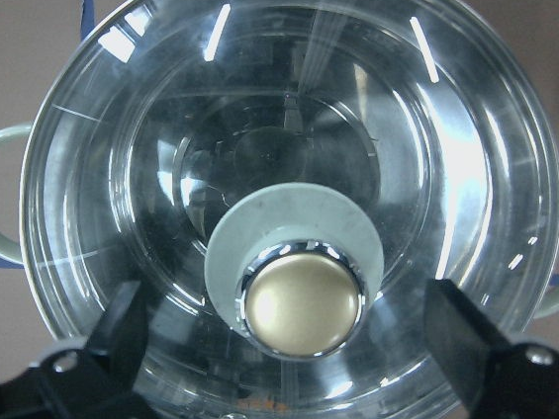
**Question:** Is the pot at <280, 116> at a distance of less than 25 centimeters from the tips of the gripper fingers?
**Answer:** yes

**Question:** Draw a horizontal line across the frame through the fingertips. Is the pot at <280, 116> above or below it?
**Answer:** above

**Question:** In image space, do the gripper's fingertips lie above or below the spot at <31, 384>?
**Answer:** above

